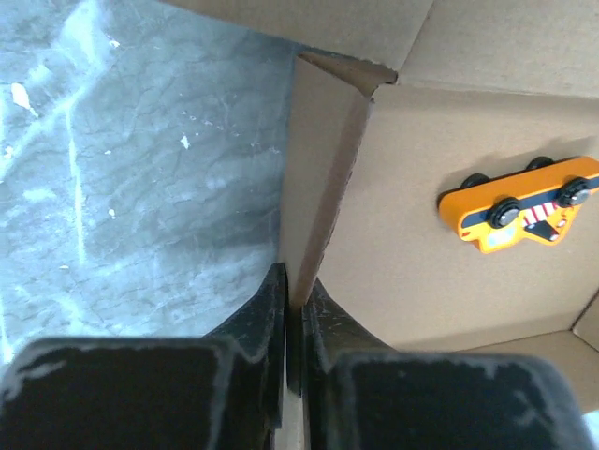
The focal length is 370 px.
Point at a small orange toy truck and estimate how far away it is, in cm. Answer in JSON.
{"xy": [533, 203], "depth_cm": 17.0}
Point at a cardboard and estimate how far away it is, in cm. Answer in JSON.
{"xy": [416, 285], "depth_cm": 20.7}
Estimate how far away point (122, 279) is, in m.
0.15
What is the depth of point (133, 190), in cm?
13.3
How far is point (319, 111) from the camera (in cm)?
10.5
